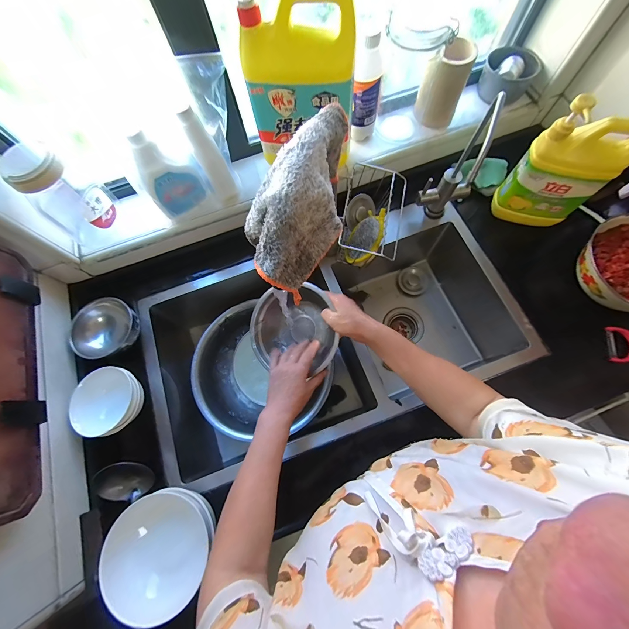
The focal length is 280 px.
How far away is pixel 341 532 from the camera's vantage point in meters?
0.301

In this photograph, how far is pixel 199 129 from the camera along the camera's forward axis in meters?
0.468

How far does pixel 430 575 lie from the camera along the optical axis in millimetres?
208

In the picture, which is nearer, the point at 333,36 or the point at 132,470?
the point at 333,36

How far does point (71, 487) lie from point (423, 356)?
0.604 m

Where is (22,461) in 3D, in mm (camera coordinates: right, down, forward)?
(-375, 189, 362)

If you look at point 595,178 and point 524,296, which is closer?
point 595,178

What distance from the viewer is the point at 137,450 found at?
20.90 inches

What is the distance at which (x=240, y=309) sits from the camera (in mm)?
732

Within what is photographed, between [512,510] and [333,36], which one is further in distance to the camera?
[333,36]

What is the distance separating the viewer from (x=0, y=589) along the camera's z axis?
13.55 inches

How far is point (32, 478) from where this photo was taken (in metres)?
0.364

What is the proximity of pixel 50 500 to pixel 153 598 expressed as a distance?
8.21 inches

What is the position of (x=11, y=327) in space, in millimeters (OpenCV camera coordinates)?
(-437, 18, 407)

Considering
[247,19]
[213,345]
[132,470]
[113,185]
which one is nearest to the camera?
[247,19]

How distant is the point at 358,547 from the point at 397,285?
0.638 meters

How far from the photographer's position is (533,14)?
574mm

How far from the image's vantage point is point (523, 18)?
0.586 metres

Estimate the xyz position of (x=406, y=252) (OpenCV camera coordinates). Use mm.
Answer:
(268, -181, 823)

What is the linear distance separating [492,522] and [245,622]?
23.2 cm

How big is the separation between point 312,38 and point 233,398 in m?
0.724

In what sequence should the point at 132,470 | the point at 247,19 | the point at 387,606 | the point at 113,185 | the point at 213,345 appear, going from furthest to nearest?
the point at 213,345 > the point at 113,185 > the point at 132,470 > the point at 247,19 > the point at 387,606

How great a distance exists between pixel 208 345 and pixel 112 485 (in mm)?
317
